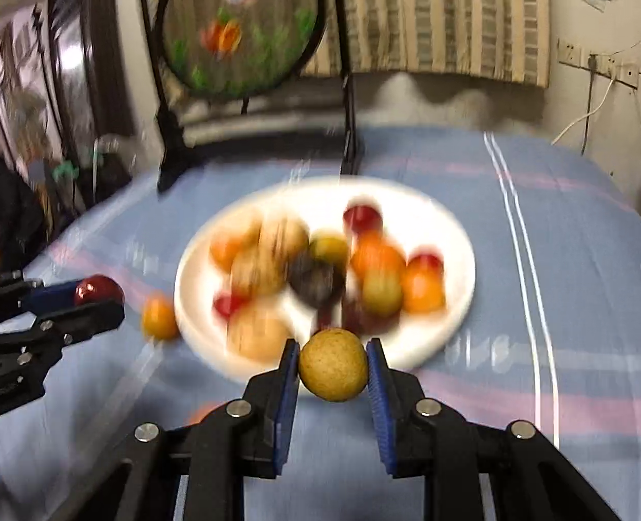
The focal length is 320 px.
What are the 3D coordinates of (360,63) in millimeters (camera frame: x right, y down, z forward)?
(116, -602, 828)

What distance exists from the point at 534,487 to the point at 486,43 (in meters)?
0.957

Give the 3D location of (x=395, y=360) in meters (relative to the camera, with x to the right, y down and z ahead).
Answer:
(0.044, 0.059, 0.176)

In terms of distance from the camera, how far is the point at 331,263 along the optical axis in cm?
24.1

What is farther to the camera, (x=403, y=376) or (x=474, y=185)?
(x=474, y=185)

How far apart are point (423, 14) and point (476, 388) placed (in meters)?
0.973

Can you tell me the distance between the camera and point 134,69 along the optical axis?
3.913 ft

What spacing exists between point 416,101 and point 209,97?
0.753 m

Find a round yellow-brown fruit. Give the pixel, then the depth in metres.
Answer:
(333, 365), 0.104 metres

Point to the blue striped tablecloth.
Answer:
(570, 292)

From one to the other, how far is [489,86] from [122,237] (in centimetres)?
108.0

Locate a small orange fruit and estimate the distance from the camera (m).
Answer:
(159,317), 0.235 m

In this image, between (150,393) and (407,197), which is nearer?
(150,393)

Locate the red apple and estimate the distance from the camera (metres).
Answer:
(96, 290), 0.141 metres

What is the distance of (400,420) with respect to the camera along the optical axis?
0.235 feet

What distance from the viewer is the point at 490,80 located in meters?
0.800

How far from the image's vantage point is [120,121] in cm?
129.5

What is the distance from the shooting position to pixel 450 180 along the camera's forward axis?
0.382 metres

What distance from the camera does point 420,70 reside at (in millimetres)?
807

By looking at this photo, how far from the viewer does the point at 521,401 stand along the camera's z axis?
0.158m

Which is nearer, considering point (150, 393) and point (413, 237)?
point (150, 393)
